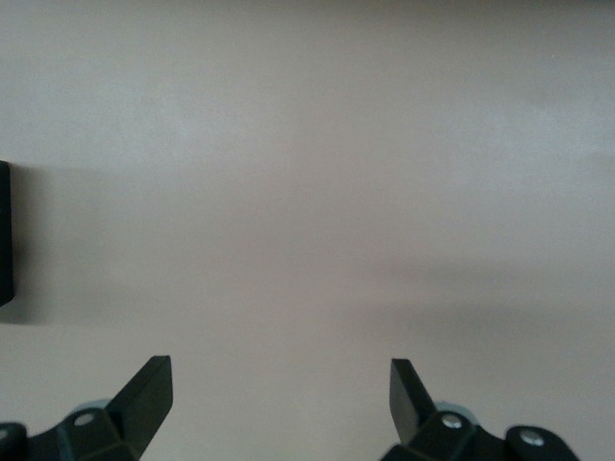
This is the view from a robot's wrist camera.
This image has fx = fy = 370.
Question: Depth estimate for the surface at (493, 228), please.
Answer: Looks like 22.6 inches.

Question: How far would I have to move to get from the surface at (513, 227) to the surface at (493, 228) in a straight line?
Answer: About 1.2 inches.

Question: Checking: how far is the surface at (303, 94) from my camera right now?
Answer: It's roughly 21.6 inches from the lens.

